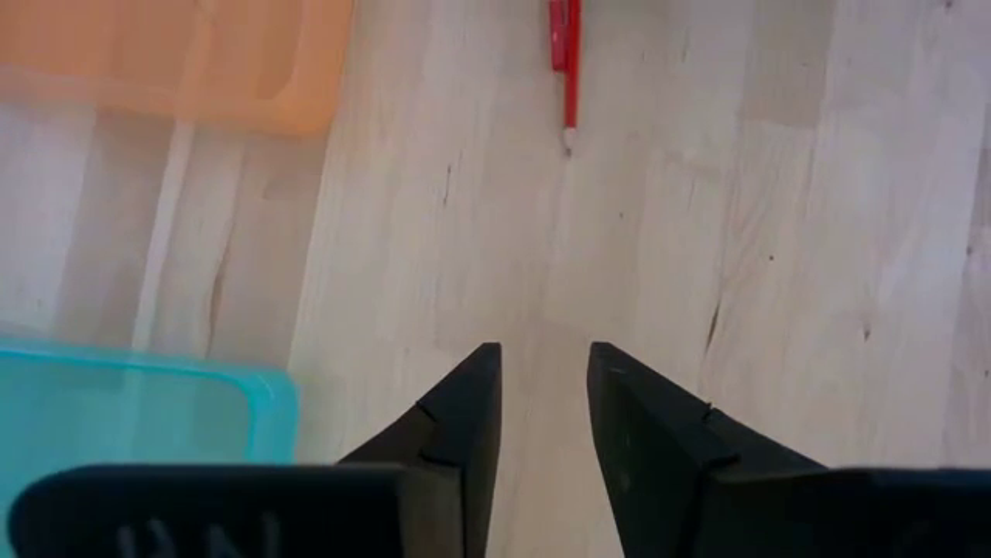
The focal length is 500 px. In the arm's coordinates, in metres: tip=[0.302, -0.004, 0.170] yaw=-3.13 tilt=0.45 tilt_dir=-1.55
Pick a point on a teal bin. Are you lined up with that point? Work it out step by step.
Teal bin: at (101, 405)
Going straight down, the gripper lands at: (520, 349)
Error right in the image ~ -0.245 m
Error up in the image ~ -0.032 m
Image right, in the arm's axes = (cos(yaw), sin(yaw)) = (cos(-3.13), sin(-3.13)) = (-1.000, -0.012)
Image up, in the arm's axes = (-sin(yaw), cos(yaw)) = (0.012, -1.000)
Move = error right * image right + error up * image up = -0.245 * (-1.000, -0.012) + (-0.032) * (0.012, -1.000) = (0.245, 0.035) m
Goal = tip + move = (0.302, -0.004) + (0.245, 0.035) = (0.547, 0.031) m
Distance to move = sqrt(0.245**2 + 0.035**2) = 0.247 m
Lined up (within 0.02 m)? 0.247 >= 0.02, so no
